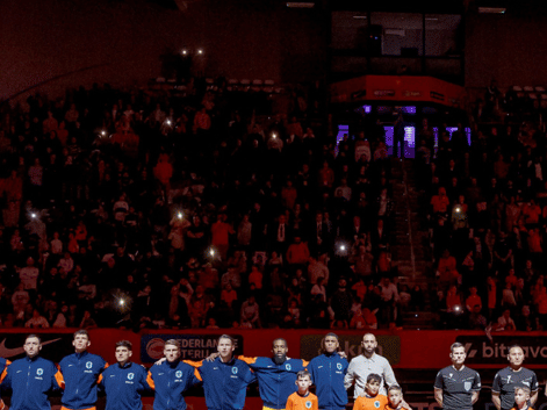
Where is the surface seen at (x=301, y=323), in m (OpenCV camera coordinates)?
(0.61, 2.46, 21.45)

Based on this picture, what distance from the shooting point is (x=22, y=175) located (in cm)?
2768

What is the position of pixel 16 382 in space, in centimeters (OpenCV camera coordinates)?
(-342, 242, 1466)

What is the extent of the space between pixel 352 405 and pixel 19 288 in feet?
38.3

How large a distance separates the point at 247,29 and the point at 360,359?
895 inches

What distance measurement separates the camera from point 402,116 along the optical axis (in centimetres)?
3350

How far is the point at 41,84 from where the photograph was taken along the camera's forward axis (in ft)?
114

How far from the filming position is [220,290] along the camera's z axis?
75.1 ft

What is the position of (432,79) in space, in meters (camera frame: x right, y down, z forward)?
(5.13, -4.05, 32.70)

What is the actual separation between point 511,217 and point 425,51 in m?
10.8

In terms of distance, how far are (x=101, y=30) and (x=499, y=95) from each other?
43.6ft

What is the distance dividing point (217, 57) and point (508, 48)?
9.89 meters

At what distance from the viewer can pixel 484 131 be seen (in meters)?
29.6

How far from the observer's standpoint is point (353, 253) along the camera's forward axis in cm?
2405

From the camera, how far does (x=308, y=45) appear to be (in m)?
35.1

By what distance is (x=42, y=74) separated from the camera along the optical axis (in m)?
34.8

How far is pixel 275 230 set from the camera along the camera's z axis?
24856mm

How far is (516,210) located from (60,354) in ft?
38.1
